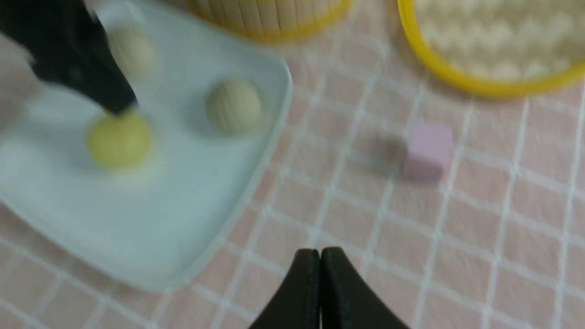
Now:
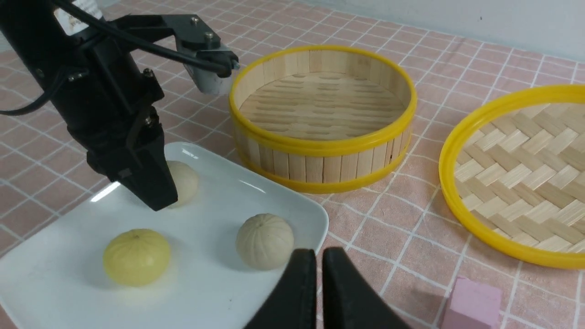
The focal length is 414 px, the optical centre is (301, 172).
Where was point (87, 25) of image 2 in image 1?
moved
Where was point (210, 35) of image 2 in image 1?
moved
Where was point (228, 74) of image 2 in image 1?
moved
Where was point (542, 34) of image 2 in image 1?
out of view
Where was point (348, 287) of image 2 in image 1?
on the gripper
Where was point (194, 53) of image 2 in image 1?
moved
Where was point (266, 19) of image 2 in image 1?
out of view
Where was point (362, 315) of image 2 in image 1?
on the gripper
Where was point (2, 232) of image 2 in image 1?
out of view
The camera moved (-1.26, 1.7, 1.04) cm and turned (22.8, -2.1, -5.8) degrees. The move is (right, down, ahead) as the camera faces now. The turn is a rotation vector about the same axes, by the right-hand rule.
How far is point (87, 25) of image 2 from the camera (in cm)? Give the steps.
Match in image 1: it moved, so can't triangulate
Estimated depth: about 24.8 cm
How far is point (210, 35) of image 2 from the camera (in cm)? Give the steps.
Match in image 1: it moved, so can't triangulate
Estimated depth: about 28.7 cm
